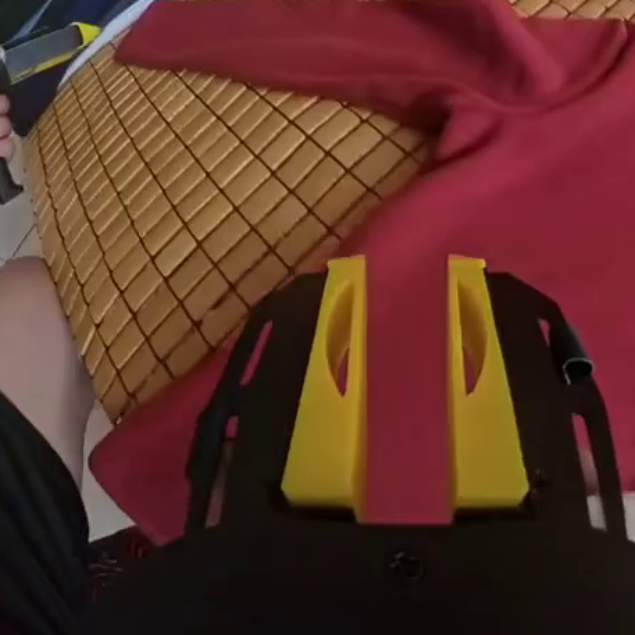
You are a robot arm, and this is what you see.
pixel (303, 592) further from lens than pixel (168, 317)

No

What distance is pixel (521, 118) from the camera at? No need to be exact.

Seen from the camera, pixel (521, 118) lies at a depth of 205 millimetres.

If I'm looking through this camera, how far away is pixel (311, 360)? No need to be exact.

From where the picture was taken, pixel (311, 360) is about 86 millimetres away.

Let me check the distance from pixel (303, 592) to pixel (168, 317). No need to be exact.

From pixel (303, 592) to pixel (168, 317) it is 244 millimetres.

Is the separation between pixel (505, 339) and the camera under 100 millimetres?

Yes

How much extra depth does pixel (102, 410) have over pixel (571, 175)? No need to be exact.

From the viewpoint, pixel (102, 410) is farther than pixel (571, 175) by approximately 108 millimetres.

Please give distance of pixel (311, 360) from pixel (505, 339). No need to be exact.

Going straight from pixel (311, 360) to pixel (505, 339) covers 43 millimetres.

